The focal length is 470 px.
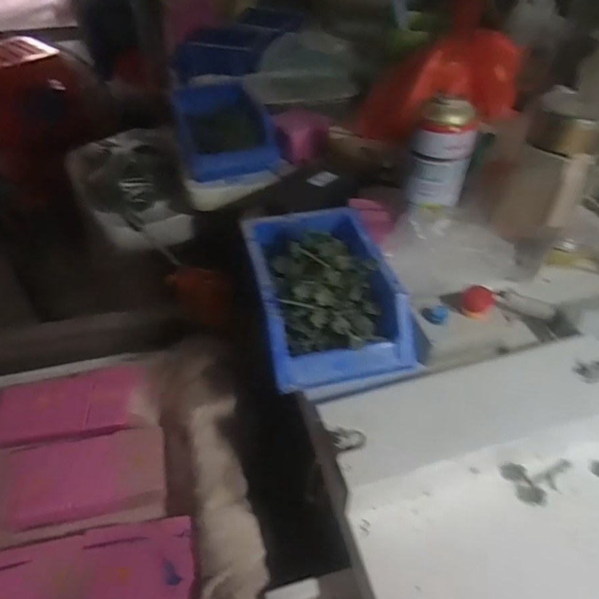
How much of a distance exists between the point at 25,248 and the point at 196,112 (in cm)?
62.1

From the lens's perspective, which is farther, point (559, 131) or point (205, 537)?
point (559, 131)

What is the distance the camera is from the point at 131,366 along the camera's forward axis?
1.805 feet

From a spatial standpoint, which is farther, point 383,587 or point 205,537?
point 205,537

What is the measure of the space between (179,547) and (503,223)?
470 mm

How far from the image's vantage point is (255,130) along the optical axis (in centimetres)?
63.8

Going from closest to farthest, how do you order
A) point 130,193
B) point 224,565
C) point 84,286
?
point 224,565 → point 130,193 → point 84,286

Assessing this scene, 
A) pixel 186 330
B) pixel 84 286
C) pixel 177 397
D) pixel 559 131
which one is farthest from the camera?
pixel 84 286

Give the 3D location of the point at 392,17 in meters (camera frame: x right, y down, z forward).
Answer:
(0.151, -0.461, 0.771)

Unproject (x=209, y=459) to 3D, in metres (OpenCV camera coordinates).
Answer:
(-0.085, 0.151, 0.444)

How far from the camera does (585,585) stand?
17.74 inches

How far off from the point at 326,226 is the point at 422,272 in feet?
0.365

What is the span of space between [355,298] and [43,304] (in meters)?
0.917

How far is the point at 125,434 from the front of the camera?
47.2 centimetres

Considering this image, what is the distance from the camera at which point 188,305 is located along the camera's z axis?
22.42 inches

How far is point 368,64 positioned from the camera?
0.820 m

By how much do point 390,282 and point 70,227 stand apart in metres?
0.884

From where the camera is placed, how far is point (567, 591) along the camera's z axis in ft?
1.542

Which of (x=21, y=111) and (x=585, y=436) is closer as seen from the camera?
(x=585, y=436)

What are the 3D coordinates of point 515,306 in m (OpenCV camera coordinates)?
(0.217, 0.007, 0.479)

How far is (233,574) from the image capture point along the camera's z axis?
37.0cm

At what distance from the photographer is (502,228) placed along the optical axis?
21.43 inches
